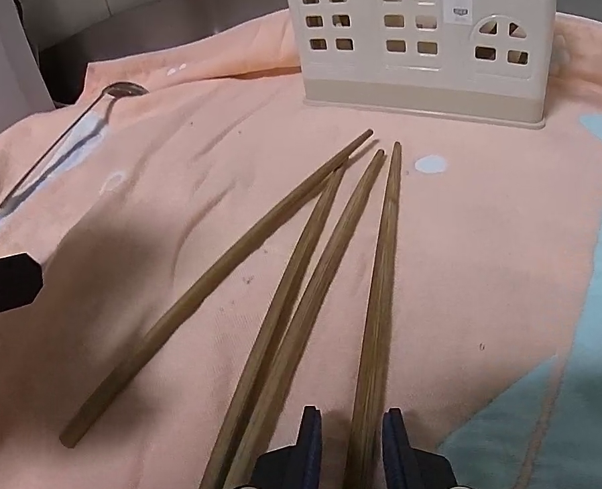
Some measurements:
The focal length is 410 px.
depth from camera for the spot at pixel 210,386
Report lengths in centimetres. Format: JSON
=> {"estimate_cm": 15}
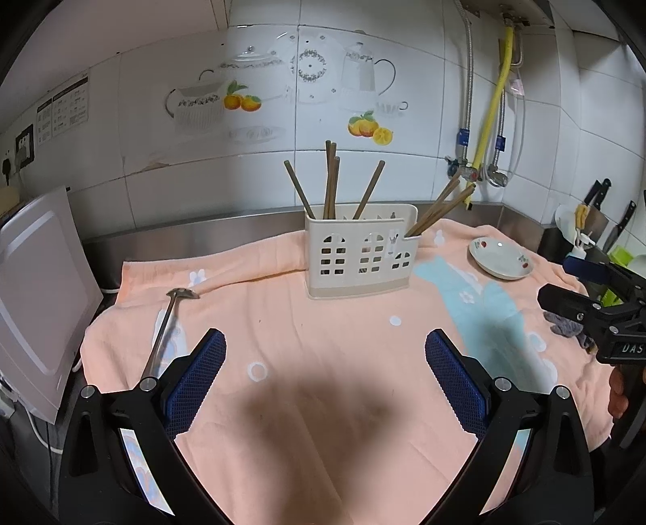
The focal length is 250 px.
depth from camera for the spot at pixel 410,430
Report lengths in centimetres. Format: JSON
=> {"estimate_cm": 22}
